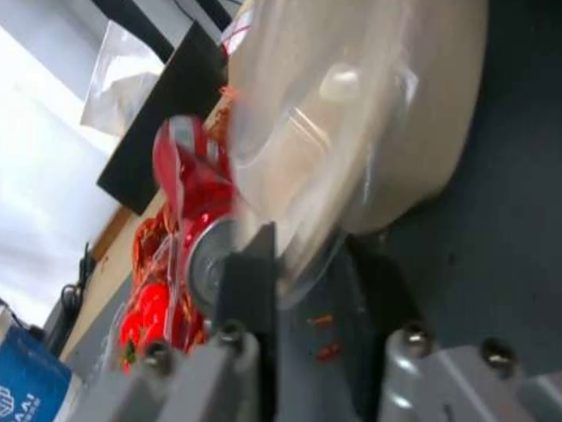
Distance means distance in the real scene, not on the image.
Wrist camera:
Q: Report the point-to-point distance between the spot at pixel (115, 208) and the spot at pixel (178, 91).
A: 26.7 centimetres
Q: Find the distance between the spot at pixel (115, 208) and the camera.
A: 71.4 centimetres
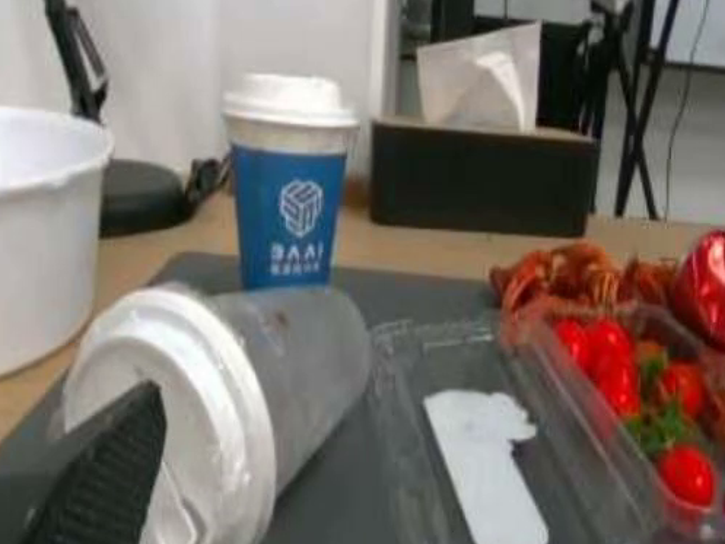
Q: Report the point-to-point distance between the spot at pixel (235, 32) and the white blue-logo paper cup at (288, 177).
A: 37.1 centimetres
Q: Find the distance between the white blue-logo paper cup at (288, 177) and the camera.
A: 43.9 centimetres
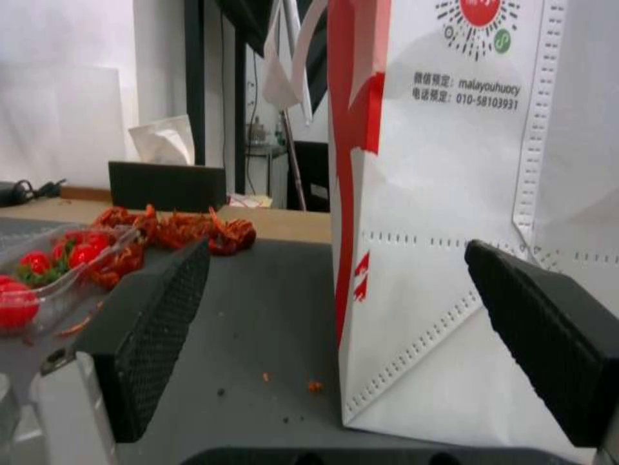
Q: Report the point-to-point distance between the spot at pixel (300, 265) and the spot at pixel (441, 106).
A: 31.3 centimetres
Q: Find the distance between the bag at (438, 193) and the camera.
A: 17.1 centimetres
